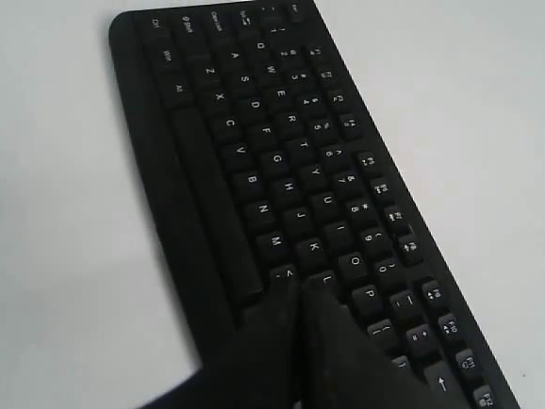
Along the line the hand is pointing, how far ahead of the fingertips does the keyboard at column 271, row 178 lie?
(A) 14.9 centimeters
(B) 7.2 centimeters
(A) 14.9 centimeters
What is the lateral distance, with direction, from the gripper tips to the keyboard (cm)?
Left: 1.2 centimeters
